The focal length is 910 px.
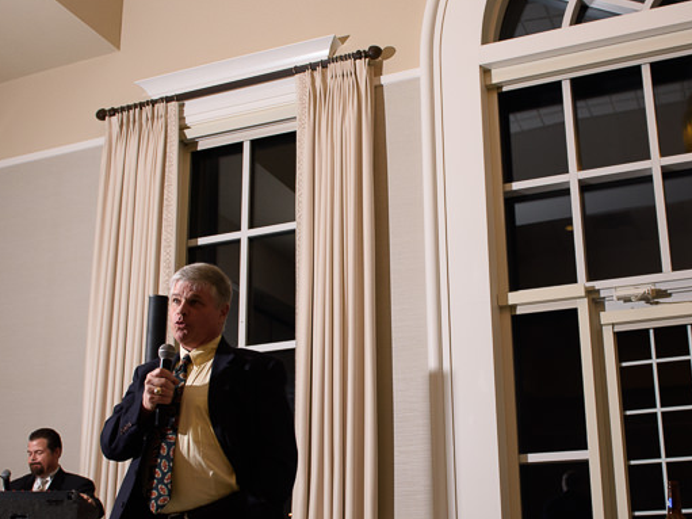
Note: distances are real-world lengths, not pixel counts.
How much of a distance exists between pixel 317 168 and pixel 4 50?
2.67m

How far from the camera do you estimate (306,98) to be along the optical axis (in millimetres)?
5567

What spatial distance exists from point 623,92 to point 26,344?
13.5ft

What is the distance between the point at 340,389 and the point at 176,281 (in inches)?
102

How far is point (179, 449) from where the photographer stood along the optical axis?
221cm

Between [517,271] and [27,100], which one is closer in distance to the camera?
[517,271]

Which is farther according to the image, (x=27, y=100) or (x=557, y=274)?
(x=27, y=100)

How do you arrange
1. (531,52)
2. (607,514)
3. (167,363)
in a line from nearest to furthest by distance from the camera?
(167,363) → (607,514) → (531,52)

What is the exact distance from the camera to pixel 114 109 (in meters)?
6.24

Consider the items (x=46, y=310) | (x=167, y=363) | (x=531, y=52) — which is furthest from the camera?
(x=46, y=310)

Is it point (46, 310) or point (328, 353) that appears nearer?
point (328, 353)

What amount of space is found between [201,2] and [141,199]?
145 centimetres

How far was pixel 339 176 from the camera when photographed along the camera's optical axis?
5.31 m

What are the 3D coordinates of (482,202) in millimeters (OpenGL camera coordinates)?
(749, 308, -4948)

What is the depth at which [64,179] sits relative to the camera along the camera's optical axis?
6.43 meters

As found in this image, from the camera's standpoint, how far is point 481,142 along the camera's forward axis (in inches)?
199

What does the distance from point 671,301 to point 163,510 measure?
10.5 feet

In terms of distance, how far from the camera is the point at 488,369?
4666mm

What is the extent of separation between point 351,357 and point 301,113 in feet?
5.20

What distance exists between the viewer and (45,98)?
6.77 metres

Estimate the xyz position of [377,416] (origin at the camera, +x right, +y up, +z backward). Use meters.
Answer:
(0.17, -0.85, -4.87)

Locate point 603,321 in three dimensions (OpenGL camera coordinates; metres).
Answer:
(1.34, -0.32, -4.65)

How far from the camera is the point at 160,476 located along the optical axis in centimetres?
217
